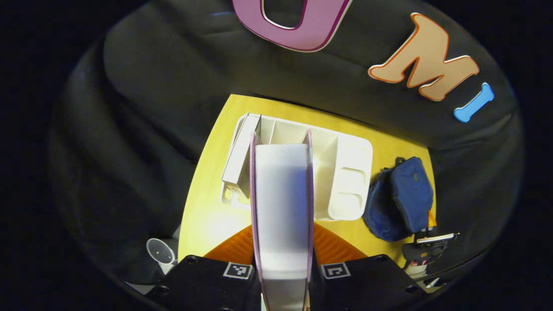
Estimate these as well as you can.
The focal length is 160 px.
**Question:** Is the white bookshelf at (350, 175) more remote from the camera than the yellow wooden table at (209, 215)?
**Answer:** No.

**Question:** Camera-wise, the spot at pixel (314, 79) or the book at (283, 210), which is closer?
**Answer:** The book at (283, 210).

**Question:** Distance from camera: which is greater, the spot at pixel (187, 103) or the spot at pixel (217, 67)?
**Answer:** The spot at pixel (187, 103).

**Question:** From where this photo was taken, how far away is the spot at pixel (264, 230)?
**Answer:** 9.6 cm.

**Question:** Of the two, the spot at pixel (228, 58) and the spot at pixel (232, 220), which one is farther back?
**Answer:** The spot at pixel (232, 220).

